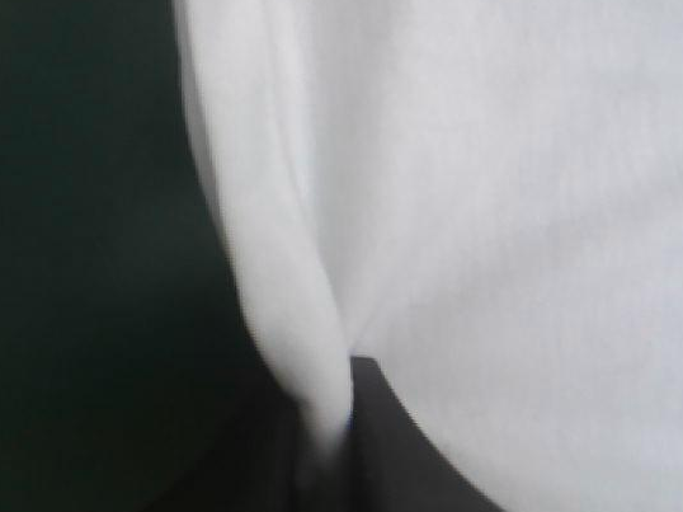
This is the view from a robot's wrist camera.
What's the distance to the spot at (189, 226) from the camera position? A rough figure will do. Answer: It's roughly 12 centimeters from the lens.
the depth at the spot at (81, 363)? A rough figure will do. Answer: Approximately 12 centimeters.
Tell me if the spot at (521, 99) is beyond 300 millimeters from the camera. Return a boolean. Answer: False
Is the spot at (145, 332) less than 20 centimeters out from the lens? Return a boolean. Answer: True
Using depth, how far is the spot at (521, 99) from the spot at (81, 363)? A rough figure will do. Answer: It comes to 10 centimeters.
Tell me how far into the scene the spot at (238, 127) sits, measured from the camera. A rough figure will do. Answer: Around 11 centimeters.
